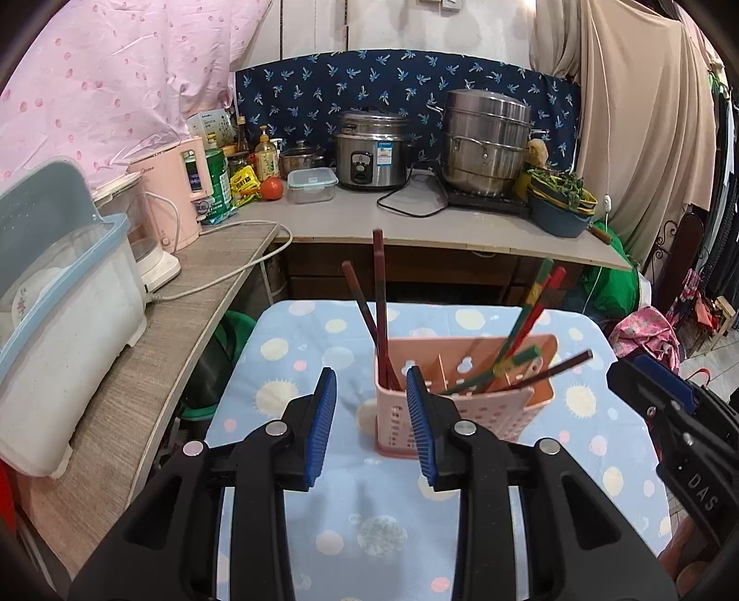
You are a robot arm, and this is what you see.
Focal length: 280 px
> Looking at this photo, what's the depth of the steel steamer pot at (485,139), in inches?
approximately 26.1 inches
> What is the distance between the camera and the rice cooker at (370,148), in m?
approximately 0.777 meters
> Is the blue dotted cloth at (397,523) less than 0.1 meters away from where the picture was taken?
no
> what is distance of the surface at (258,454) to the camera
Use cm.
approximately 6.3 centimeters
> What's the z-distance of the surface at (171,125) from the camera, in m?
approximately 0.606 meters
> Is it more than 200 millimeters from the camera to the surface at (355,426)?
yes
